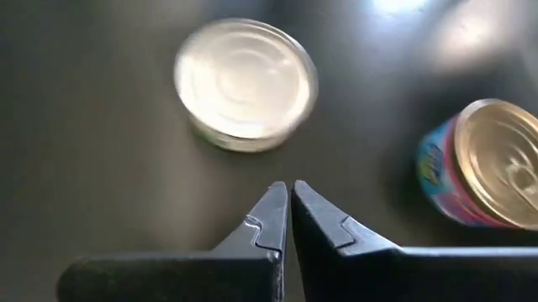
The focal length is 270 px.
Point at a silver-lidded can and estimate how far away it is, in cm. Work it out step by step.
Location: (245, 75)
Opposite edges: (194, 33), (292, 130)
Apparent size = sqrt((292 - 194)^2 + (130 - 33)^2) = 138 px
True size: about 8.7 cm
Depth = focal length * true size / apparent size = 270 * 8.7 / 138 = 17.0 cm
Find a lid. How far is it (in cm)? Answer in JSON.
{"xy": [496, 132], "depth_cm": 18.0}
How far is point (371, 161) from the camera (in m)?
0.20
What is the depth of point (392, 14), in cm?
26.0
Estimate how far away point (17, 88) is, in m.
0.17
